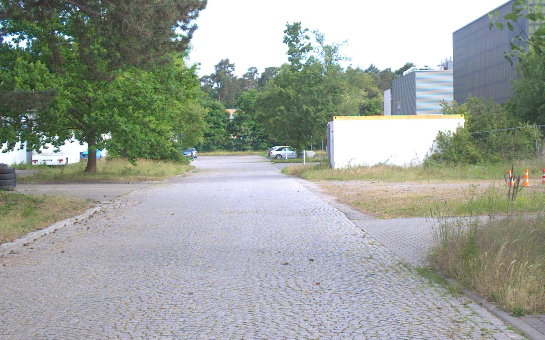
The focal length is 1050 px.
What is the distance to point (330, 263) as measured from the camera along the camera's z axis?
1387 centimetres

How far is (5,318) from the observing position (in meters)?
9.67

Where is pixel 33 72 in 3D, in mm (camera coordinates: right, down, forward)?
(-10455, -4253, 45673)

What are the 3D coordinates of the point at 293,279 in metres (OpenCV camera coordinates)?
(0.25, 1.27, 12.25)

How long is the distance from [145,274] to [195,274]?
0.61m

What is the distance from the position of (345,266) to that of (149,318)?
14.6 feet

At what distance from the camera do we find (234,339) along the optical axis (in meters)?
8.32

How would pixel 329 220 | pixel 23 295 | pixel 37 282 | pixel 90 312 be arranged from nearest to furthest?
pixel 90 312 < pixel 23 295 < pixel 37 282 < pixel 329 220

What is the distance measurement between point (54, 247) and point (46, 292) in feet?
18.6

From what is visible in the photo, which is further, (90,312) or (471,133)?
(471,133)

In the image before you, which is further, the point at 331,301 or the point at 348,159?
the point at 348,159

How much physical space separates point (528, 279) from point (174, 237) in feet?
28.6

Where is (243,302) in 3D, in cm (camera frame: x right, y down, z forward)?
(-28, 131, 1039)

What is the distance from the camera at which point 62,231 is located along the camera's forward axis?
2008 centimetres

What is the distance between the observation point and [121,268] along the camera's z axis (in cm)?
1365

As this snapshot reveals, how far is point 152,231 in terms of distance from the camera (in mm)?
19570

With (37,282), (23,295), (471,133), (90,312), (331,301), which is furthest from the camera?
(471,133)

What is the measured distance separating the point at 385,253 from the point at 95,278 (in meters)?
4.50

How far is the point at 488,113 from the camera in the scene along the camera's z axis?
50780 mm

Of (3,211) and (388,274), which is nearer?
(388,274)

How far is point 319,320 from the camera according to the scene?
30.6ft

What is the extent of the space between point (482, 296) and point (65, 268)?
229 inches

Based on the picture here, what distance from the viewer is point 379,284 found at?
11.9 metres
